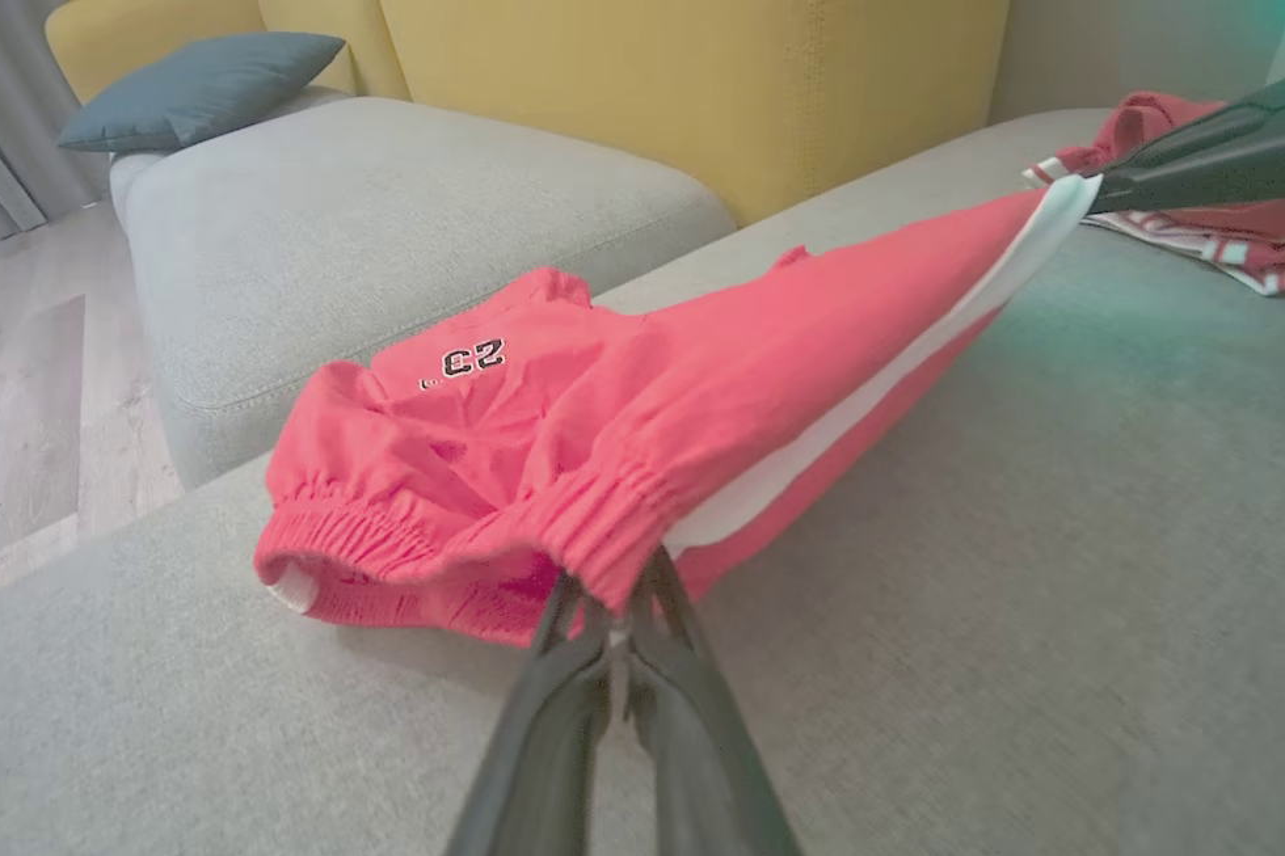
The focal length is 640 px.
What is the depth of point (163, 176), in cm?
103.7
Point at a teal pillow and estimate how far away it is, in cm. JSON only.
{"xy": [210, 89], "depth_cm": 123.7}
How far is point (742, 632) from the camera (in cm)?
20.3
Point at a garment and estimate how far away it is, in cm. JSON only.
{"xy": [1271, 244], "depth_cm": 28.6}
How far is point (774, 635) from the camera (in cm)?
20.1
